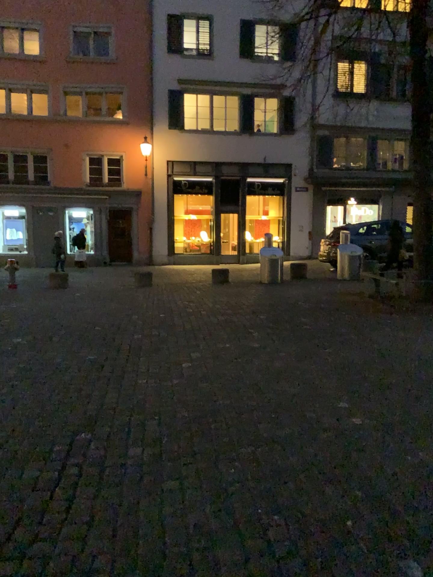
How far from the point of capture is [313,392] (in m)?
3.66

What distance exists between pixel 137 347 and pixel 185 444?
7.46 ft

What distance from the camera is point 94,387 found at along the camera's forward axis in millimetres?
3793

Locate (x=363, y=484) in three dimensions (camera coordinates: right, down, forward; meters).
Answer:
(0.73, 1.00, 2.35)

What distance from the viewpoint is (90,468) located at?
254cm

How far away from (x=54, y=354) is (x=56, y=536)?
2.91m

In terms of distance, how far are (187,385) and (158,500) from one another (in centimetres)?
162

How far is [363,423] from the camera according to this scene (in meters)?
3.08

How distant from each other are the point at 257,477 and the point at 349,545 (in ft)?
1.98

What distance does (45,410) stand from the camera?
333 centimetres

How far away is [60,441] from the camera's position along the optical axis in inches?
112

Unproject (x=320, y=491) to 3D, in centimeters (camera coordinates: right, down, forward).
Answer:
(50, 101, 230)

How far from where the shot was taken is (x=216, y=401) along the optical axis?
3488 mm

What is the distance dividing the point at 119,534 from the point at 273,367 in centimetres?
251

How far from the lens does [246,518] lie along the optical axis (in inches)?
82.4

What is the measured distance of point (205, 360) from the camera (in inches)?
178

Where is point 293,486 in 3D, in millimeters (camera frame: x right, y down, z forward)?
(379, 1001, 2334)
